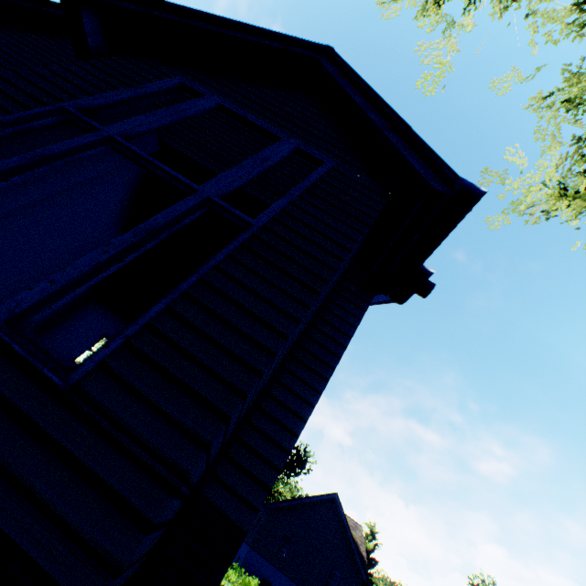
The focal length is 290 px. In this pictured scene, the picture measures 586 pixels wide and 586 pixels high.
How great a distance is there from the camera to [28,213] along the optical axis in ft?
30.5

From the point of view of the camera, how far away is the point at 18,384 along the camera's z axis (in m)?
1.54

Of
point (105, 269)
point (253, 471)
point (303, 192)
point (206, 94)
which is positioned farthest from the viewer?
point (206, 94)

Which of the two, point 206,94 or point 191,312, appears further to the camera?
point 206,94

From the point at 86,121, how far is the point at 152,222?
161 centimetres

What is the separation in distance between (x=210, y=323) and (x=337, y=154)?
298 cm

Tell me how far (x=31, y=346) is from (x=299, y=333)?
2103 millimetres

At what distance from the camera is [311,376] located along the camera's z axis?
10.5 feet

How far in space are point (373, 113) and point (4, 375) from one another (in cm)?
415

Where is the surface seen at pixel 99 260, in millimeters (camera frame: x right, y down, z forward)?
(-1367, -229, 2068)

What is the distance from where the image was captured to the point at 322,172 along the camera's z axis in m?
3.48

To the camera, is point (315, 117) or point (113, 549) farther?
point (315, 117)

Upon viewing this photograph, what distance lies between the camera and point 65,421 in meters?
1.49

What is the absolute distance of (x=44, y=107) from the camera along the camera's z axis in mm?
2920

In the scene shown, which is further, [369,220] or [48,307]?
[369,220]

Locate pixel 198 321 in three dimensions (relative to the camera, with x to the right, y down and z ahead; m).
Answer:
(-0.64, 0.20, 1.99)

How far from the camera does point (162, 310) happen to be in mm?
1975

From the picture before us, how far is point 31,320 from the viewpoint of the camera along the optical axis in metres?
1.79

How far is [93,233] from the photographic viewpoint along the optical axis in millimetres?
11805

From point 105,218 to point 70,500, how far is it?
1306 centimetres

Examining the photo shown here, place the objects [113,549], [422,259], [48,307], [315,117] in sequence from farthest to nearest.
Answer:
[315,117]
[422,259]
[48,307]
[113,549]

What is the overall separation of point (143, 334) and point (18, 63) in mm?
6966

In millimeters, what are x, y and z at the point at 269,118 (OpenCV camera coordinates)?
(-317, -2368, 3979)
